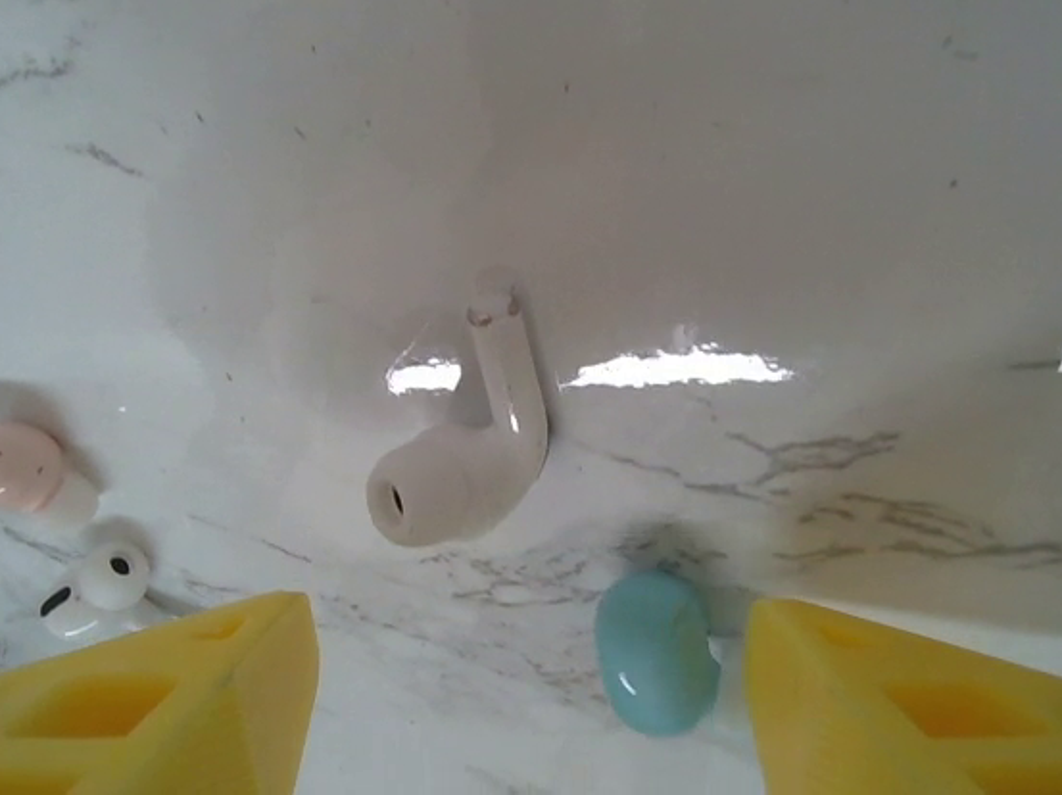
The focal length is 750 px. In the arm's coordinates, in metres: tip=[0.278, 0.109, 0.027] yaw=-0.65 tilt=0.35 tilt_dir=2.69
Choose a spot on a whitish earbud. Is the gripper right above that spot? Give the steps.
Whitish earbud: at (446, 486)
Spot straight below the gripper: (573, 533)
Offset right in the image ≈ -0.011 m
Offset up in the image ≈ 0.019 m
Image right, in the arm's axes = (cos(yaw), sin(yaw)) = (cos(-0.65), sin(-0.65)) = (0.796, -0.605)
Image up, in the arm's axes = (-sin(yaw), cos(yaw)) = (0.605, 0.796)
Move = offset right × image right + offset up × image up = -0.011 × (0.796, -0.605) + 0.019 × (0.605, 0.796) = (0.003, 0.022) m
Target = tip + move = (0.278, 0.109) + (0.003, 0.022) = (0.281, 0.131) m
Length of the move = √(0.003² + 0.022²) = 0.022 m
Lined up (within 0.02 m)? 0.022 ≥ 0.02, so no
